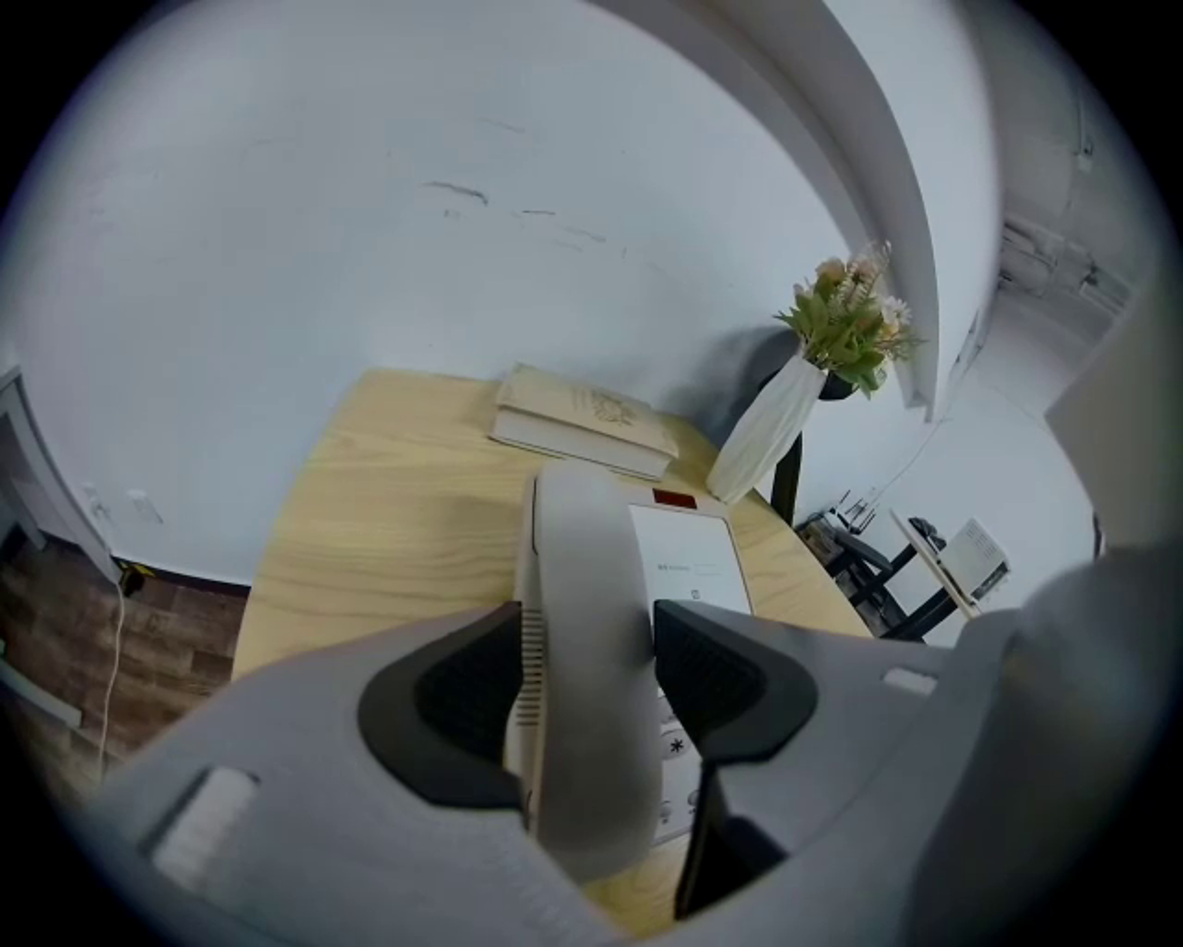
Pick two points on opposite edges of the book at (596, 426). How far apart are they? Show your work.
True size ≈ 22.7 cm
Opposite edges: (494, 398), (677, 449)
Size in pixels = √((677 - 494)² + (449 - 398)²) = 190 px
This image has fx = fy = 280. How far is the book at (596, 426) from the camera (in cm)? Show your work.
Distance = focal length × true size / size in pixels = 280 × 22.7 / 190 = 33.5 cm
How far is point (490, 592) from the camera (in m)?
0.18
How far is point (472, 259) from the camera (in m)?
0.30
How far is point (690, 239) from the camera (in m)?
0.37
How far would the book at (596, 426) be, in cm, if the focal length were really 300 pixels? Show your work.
Distance = focal length × true size / size in pixels = 300 × 22.7 / 190 = 35.8 cm
